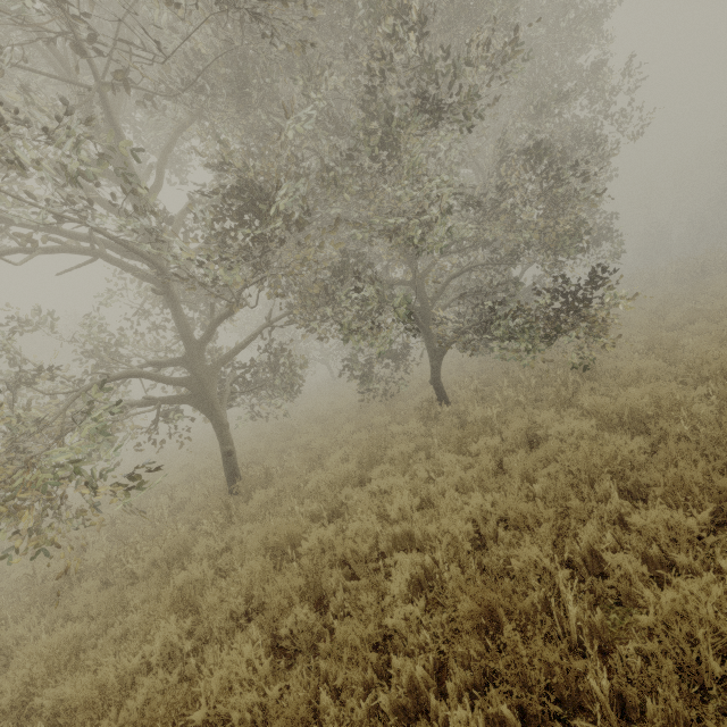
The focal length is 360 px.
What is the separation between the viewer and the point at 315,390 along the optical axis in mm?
27672

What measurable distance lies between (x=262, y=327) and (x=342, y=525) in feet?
18.5

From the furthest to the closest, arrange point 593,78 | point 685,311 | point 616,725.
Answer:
1. point 685,311
2. point 593,78
3. point 616,725

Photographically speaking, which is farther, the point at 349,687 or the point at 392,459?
the point at 392,459

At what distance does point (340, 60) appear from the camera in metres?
7.17

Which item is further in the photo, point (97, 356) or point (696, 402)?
point (97, 356)

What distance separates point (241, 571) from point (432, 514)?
2.84m

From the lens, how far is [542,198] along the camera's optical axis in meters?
8.70

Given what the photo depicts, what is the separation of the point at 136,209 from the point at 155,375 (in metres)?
4.05

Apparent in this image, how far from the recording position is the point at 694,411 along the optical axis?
18.8ft

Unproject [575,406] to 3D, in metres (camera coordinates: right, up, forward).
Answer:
(4.66, -0.94, 8.00)

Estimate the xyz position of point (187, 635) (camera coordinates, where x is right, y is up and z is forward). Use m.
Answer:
(-2.23, -3.45, 4.61)

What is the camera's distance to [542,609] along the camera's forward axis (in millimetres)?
3455

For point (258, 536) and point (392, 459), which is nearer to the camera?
point (258, 536)

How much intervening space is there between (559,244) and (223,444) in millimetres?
9951

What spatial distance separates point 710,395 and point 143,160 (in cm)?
1744

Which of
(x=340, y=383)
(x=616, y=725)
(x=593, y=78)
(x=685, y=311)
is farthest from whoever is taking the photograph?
(x=340, y=383)

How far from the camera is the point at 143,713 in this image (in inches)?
138

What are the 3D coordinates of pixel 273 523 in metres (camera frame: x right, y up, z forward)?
(-1.62, -2.86, 6.52)

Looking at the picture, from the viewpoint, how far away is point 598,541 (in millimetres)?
3627

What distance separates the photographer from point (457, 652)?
10.0 feet

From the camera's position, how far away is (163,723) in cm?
296

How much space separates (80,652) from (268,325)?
6.97 metres
